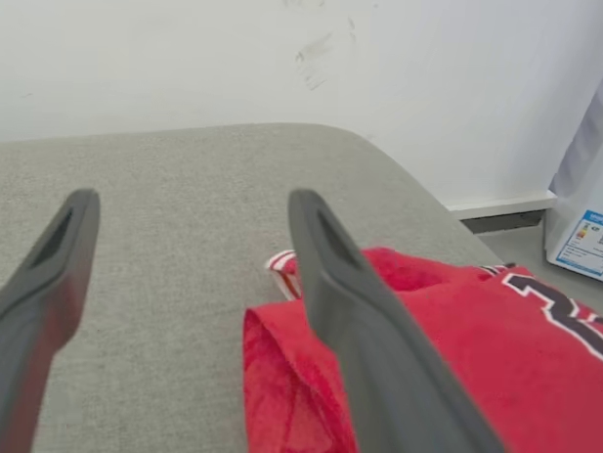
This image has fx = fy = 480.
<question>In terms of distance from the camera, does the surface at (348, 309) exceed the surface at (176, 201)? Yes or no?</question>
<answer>no</answer>
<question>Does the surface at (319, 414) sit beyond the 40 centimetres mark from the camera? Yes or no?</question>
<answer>no</answer>
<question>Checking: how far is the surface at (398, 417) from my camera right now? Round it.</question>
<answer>7 centimetres</answer>
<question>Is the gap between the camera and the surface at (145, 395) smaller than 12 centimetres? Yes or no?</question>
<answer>no</answer>
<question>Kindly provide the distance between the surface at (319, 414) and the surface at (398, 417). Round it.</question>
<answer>16 centimetres</answer>
